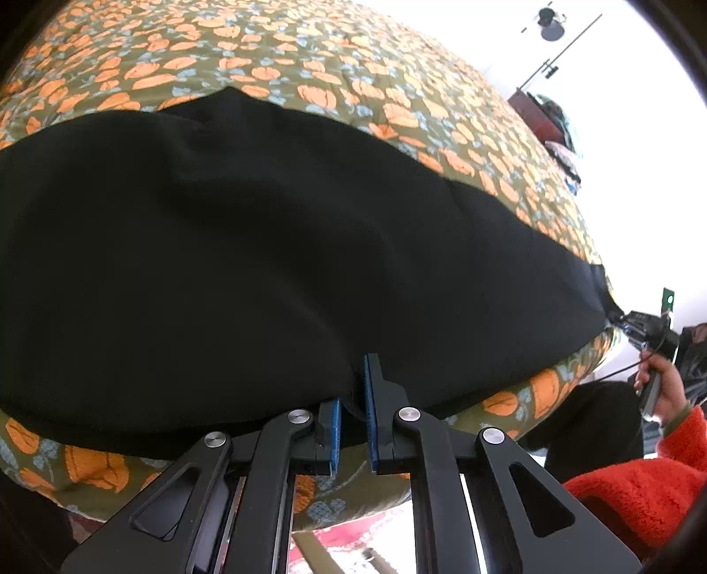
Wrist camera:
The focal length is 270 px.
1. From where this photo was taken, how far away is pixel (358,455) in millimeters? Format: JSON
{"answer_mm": 121}
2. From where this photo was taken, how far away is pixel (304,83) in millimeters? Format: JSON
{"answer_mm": 251}
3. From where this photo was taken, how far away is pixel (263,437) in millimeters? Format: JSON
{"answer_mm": 66}
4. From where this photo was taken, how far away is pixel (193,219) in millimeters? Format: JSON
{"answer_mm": 122}
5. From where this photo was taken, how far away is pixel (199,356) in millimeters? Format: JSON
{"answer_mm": 107}
